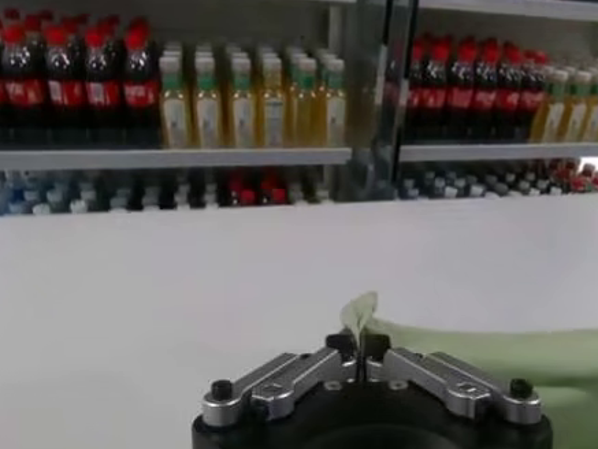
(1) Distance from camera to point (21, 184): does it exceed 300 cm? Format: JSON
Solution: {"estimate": false}
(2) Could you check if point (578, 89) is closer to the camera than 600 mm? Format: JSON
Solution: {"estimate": false}
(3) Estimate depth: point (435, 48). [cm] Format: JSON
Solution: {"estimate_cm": 100.0}
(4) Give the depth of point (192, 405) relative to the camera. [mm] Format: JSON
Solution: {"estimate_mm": 298}
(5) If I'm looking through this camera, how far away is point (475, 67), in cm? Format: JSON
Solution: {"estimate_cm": 102.3}
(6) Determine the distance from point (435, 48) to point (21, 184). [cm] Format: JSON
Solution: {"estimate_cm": 102.1}
